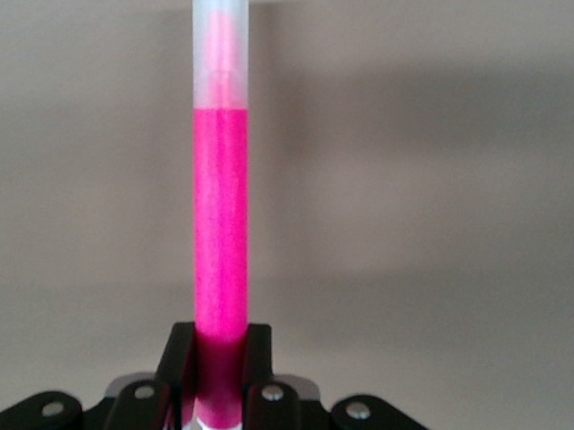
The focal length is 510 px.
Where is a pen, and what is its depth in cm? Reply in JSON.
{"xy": [221, 209], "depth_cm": 13.8}
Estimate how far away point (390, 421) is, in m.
0.107
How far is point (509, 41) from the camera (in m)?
0.165
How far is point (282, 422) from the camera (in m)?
0.107
